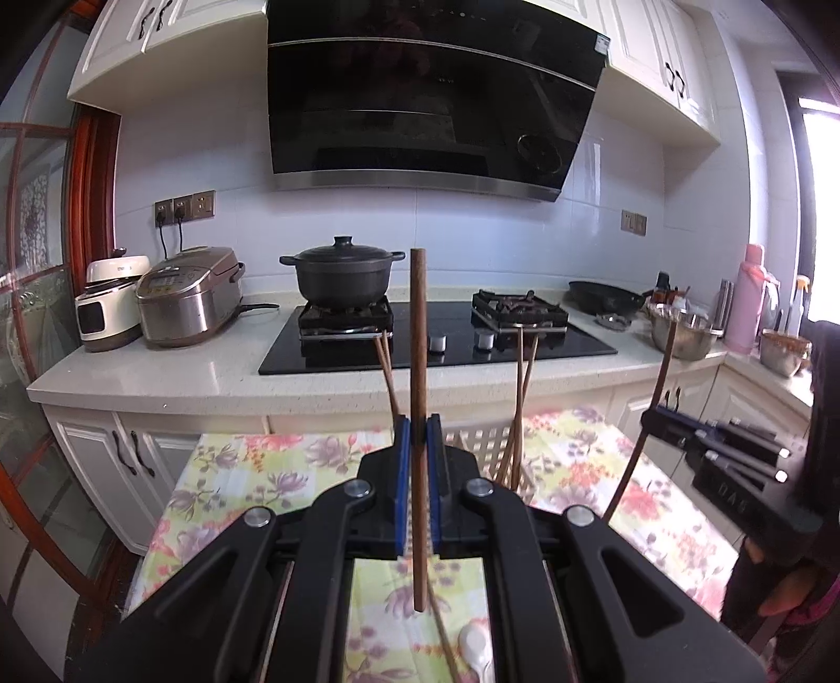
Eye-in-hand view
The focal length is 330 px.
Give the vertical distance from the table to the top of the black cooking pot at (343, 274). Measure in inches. 11.5 in
